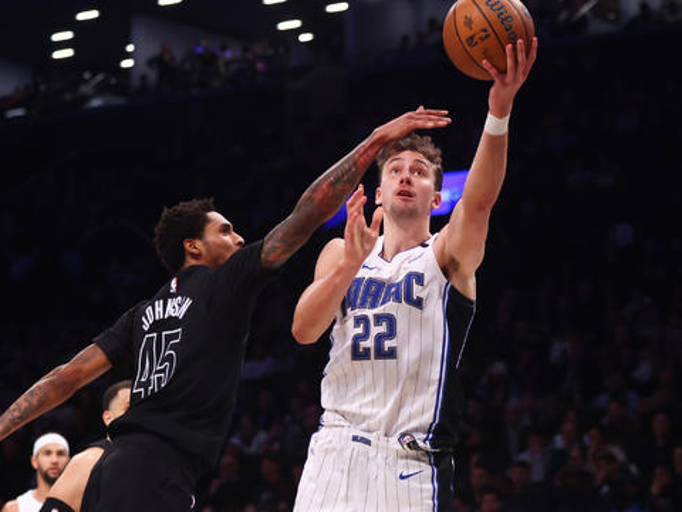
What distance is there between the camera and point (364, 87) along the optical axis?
20462 millimetres

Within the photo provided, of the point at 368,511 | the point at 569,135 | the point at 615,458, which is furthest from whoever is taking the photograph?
the point at 569,135

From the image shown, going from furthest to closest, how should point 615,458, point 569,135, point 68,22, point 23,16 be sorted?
1. point 68,22
2. point 569,135
3. point 23,16
4. point 615,458

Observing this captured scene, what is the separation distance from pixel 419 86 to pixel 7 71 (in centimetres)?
1312

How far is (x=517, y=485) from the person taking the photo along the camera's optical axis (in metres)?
9.14

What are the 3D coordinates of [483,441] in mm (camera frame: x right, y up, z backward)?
(1399, -1817, -10373)

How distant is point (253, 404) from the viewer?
42.9ft

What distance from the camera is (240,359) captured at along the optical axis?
4073 millimetres

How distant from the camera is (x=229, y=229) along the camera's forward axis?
14.3ft

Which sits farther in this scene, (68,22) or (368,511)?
(68,22)

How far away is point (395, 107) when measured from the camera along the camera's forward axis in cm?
1994

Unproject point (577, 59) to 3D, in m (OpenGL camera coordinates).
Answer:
(4.18, 3.48, -18.75)

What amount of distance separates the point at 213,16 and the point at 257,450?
1479cm

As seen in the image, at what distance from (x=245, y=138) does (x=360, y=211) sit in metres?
17.5

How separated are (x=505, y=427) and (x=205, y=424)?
22.9ft

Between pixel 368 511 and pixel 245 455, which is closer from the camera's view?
pixel 368 511

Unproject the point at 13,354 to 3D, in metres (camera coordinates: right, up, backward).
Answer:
(-5.19, -1.57, -16.67)

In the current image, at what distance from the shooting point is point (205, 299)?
4020mm

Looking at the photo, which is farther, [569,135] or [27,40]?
[27,40]

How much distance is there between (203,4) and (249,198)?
23.4ft

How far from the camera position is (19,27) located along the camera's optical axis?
24579 millimetres

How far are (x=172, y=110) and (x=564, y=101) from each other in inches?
346

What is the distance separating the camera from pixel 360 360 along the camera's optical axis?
4.02m
